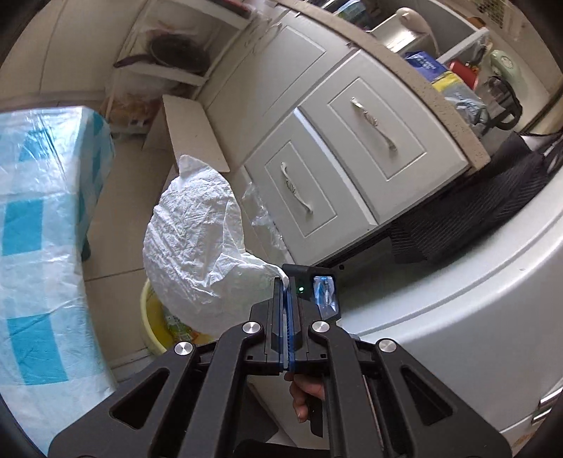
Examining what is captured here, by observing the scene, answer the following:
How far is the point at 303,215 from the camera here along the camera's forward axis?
18.28 inches

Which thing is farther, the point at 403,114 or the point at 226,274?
the point at 403,114

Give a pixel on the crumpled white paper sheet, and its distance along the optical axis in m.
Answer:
(197,247), 0.150 m

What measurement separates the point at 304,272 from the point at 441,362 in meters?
0.251

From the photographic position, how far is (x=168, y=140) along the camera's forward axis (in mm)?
502

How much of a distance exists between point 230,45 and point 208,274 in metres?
0.809

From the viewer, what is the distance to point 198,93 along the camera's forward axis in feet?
2.262

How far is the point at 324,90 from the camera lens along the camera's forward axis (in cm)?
39.4

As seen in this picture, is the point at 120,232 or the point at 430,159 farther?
the point at 120,232

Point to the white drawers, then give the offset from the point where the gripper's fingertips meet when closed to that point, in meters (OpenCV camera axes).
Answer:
[338,169], offset (0.115, -0.152, 0.276)

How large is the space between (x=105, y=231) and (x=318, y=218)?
587 mm

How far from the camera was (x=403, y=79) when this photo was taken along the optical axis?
0.936 feet

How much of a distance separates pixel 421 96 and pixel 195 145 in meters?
0.565

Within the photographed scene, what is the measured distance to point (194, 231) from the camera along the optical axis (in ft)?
0.509

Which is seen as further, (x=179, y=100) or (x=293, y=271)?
(x=179, y=100)

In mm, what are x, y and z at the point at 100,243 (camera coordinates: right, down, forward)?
(-506, 42, 452)

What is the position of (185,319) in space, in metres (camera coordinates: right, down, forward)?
(-0.070, 0.067, 0.140)

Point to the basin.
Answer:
(150, 316)

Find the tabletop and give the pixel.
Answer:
(39, 218)

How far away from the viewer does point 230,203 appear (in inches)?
6.59

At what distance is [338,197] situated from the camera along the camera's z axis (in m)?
0.409
